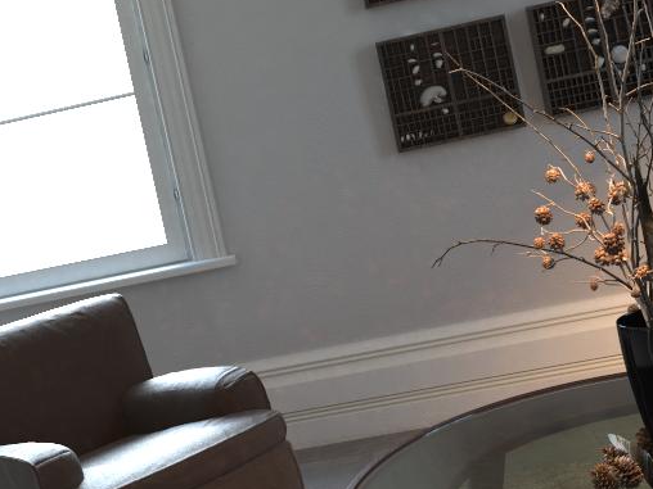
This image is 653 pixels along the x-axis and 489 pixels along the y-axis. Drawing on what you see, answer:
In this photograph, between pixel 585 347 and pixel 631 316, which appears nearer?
pixel 631 316

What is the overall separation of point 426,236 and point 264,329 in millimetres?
706

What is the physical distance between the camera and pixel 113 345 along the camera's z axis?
363 centimetres

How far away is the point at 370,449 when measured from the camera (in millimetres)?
4226

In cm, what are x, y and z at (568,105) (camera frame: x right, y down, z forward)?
(86, -50, 418)

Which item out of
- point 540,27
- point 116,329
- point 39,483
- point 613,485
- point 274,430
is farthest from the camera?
point 540,27

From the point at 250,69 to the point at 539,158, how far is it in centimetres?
111

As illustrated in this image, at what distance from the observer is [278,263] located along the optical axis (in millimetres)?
4350

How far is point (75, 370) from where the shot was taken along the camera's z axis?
11.5 feet

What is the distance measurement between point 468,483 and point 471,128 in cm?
218

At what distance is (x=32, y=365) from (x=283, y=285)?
3.96 feet

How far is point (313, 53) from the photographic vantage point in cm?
424

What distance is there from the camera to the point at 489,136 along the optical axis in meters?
4.26

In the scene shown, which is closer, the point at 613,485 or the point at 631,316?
the point at 613,485

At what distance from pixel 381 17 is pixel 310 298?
109cm

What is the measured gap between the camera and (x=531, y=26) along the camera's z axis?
13.6 feet

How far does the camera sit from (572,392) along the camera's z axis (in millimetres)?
2744

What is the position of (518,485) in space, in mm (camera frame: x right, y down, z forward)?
(354, 449, 2214)

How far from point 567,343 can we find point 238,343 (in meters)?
1.21

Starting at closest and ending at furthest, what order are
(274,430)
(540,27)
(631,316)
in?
(631,316)
(274,430)
(540,27)

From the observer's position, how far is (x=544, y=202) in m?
4.29

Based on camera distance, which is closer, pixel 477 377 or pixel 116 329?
pixel 116 329

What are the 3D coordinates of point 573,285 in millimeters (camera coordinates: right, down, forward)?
(901, 146, 4327)
